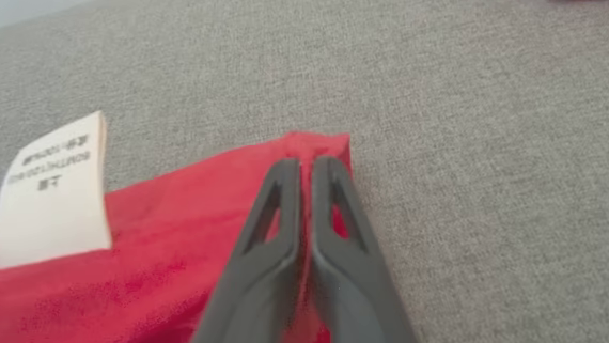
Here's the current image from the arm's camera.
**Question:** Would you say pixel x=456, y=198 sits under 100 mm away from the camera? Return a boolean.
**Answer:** false

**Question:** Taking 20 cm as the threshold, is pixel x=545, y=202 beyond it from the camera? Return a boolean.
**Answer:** false

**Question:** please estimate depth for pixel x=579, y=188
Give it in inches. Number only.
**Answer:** 5.7

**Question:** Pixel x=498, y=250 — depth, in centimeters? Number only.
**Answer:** 13.9

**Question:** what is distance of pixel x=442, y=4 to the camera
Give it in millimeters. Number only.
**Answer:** 224

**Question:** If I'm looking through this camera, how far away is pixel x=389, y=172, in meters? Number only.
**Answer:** 0.166

